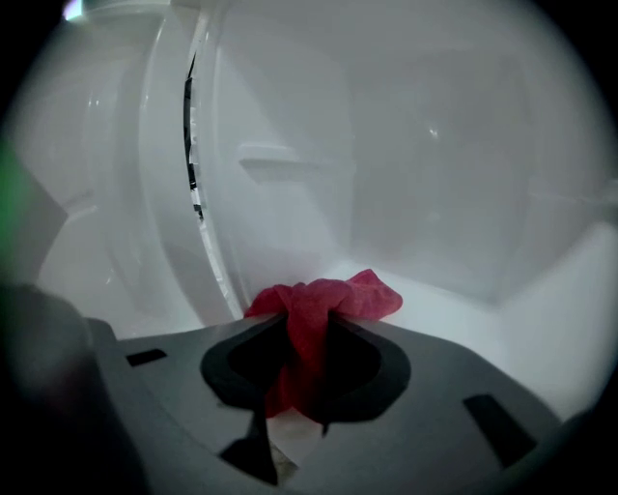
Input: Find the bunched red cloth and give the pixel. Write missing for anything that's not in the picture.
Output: (324,301)
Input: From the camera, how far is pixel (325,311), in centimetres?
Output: ~9.4 centimeters
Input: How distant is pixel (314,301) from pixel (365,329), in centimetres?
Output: ~3.9 centimeters
